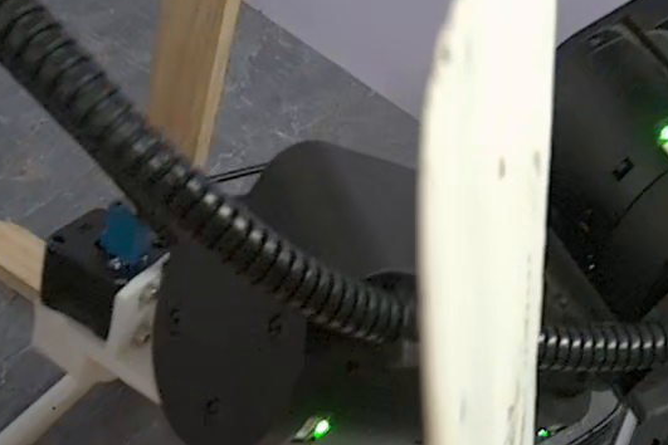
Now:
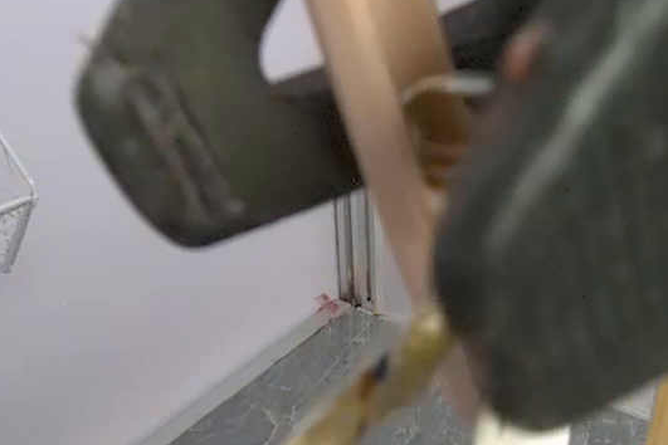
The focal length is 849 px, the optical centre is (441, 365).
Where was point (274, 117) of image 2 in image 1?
moved
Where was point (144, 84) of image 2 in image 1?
moved
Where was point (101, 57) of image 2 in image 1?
moved
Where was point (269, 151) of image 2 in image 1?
moved
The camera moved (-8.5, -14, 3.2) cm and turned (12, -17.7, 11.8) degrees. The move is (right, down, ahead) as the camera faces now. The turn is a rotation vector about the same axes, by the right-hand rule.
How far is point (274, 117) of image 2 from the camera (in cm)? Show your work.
Same point in image 1: it moved, so can't triangulate
Estimated depth ≈ 9.2 cm
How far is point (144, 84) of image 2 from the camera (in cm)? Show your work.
Same point in image 1: it moved, so can't triangulate
Estimated depth ≈ 8.2 cm
